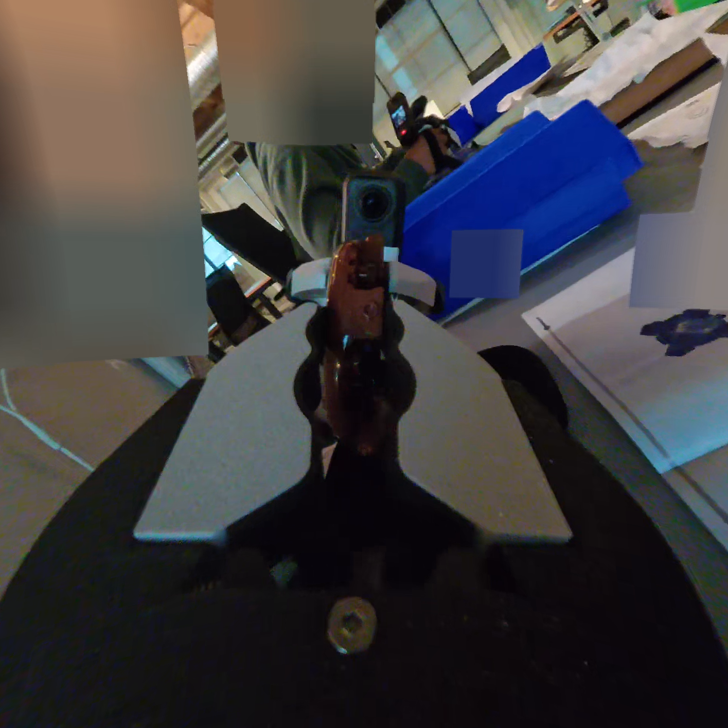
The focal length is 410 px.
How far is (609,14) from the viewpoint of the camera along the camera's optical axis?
10.228 feet

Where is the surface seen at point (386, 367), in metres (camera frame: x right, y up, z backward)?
(0.007, 0.000, -0.142)

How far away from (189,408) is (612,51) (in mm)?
880

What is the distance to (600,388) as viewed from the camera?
240 mm

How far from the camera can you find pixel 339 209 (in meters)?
0.79

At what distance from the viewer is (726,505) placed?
6.32 inches

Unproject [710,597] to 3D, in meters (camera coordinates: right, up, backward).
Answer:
(0.114, -0.076, -0.145)

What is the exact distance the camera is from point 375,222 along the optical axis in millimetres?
291

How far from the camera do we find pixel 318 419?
0.32 m

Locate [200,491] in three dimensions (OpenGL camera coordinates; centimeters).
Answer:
(-2.7, -2.1, -7.0)

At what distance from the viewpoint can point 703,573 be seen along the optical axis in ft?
0.49

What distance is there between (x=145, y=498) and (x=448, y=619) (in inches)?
1.95

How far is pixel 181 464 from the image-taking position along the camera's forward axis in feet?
0.24

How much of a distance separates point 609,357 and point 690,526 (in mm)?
115

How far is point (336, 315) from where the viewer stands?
0.438ft

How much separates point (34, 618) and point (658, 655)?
7.8 centimetres
